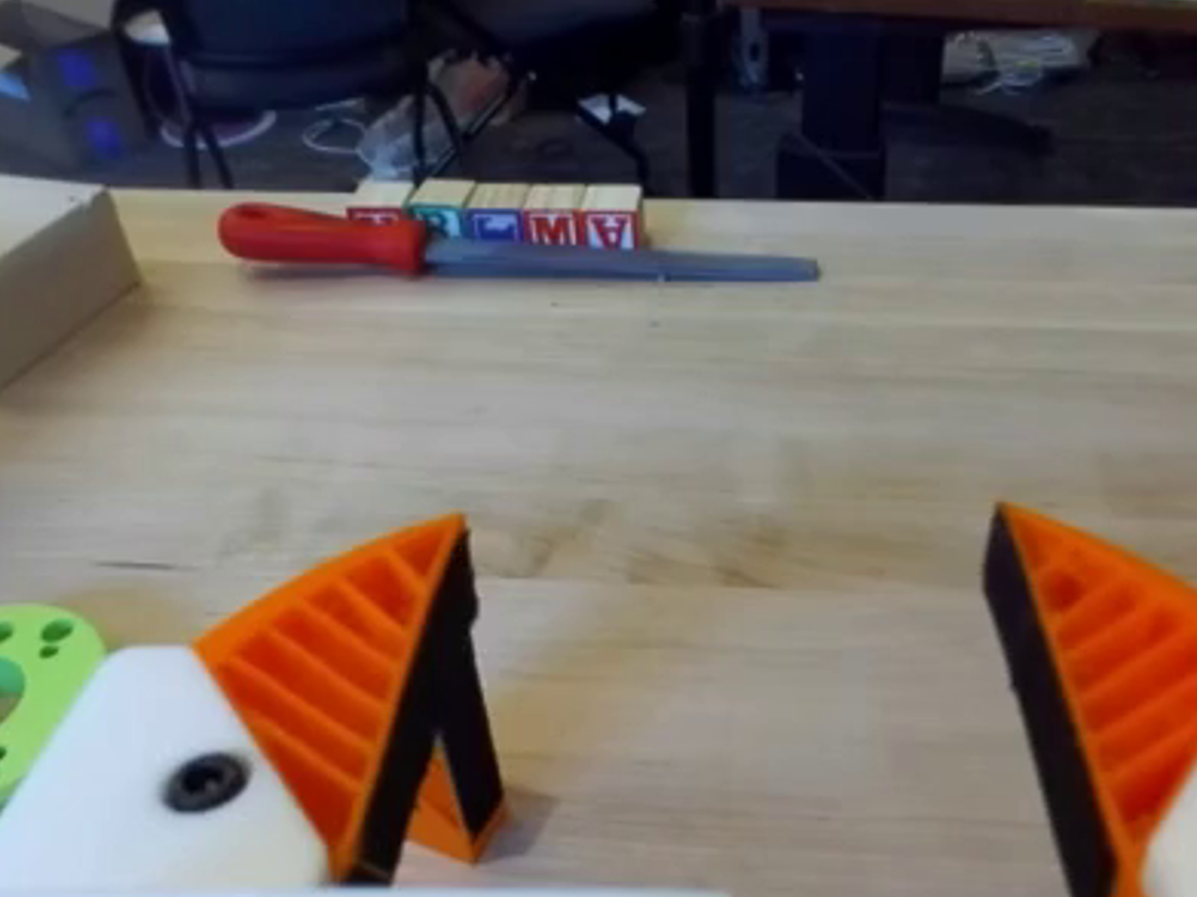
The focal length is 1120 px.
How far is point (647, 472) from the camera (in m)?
0.455
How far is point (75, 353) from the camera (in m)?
0.526
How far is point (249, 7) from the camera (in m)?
1.967
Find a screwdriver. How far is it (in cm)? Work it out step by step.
Location: (283, 234)
Opposite edges: (218, 227), (745, 281)
Apparent span = sqrt((745 - 218)^2 + (281 - 227)^2) = 530 px
Real span ≈ 26.8 cm
Depth = focal length * real span / apparent span = 1120 * 26.8 / 530 = 56.6 cm
